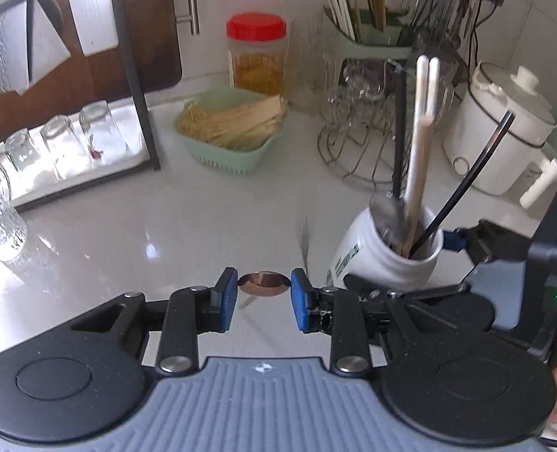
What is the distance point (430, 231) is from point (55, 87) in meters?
0.496

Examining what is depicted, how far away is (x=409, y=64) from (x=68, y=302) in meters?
0.659

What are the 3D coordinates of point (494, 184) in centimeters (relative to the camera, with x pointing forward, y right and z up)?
(42.6, 38.3, 6.7)

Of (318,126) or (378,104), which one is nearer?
(378,104)

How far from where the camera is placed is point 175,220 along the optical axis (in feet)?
1.209

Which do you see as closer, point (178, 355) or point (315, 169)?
point (178, 355)

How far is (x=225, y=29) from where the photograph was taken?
0.422 meters

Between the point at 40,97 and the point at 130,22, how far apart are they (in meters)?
0.173

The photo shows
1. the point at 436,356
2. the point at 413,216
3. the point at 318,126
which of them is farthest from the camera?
the point at 318,126

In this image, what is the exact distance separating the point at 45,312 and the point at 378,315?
0.371 metres

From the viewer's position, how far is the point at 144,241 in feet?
1.140

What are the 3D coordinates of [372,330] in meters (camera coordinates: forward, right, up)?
(0.093, 0.032, -0.035)

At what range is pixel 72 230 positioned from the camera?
13.41 inches

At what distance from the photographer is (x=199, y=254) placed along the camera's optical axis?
34.6cm

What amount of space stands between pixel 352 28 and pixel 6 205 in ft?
1.928

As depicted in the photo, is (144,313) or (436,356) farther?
(144,313)

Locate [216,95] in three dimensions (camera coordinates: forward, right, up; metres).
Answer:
(0.431, -0.095, 0.204)

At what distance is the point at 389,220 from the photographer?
232 mm

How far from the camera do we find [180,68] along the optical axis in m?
0.383

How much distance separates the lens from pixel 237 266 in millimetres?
342

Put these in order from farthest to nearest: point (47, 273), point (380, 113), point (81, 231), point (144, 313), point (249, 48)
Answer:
point (380, 113) → point (249, 48) → point (81, 231) → point (47, 273) → point (144, 313)

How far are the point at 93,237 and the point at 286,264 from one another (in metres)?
0.252

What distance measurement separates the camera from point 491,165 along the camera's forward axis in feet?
1.316
